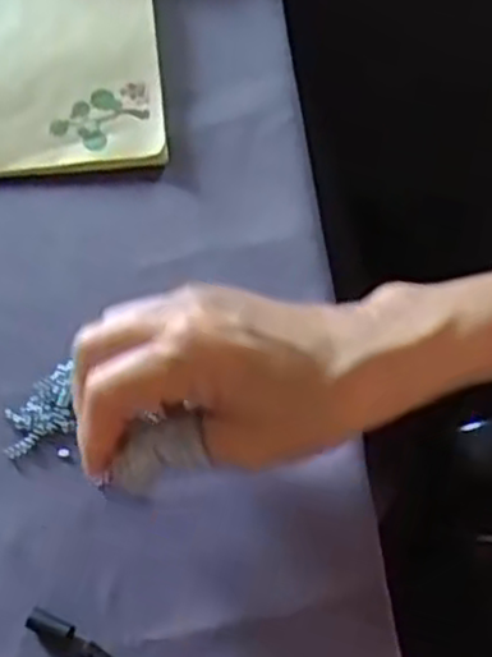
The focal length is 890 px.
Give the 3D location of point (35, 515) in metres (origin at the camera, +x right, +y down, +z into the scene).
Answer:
(-0.089, 0.079, 0.370)

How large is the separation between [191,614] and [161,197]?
0.211 m

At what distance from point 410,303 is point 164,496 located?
12.8cm

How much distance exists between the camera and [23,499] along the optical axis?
374mm

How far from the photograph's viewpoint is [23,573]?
0.356m

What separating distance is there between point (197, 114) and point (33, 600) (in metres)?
0.262

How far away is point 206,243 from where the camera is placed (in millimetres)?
447

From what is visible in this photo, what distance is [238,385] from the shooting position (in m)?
0.305

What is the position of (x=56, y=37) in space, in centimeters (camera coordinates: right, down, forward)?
(-9.5, -14.3, 49.5)

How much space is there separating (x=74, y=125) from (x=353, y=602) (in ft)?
0.911

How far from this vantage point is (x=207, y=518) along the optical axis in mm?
362

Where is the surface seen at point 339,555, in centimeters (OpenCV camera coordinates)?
(3.8, 9.3, 35.2)

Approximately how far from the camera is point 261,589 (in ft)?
1.142

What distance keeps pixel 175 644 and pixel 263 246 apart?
19.8 cm

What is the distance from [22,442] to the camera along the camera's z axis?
15.24 inches

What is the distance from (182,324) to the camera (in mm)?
311

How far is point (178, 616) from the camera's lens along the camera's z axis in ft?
1.130
